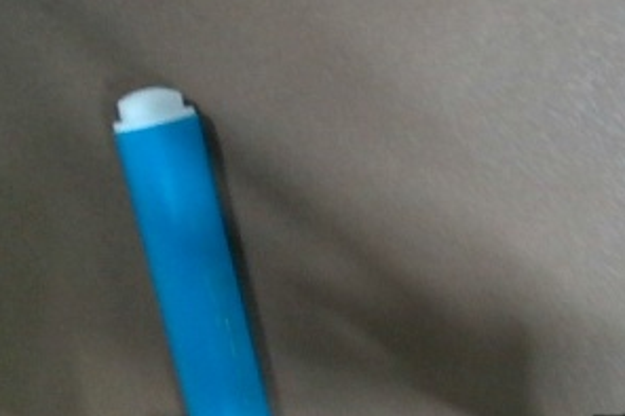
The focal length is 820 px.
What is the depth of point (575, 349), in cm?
16.0
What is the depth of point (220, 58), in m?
0.152
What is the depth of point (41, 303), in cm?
15.7
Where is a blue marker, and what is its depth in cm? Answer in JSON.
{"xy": [163, 155], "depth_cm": 14.2}
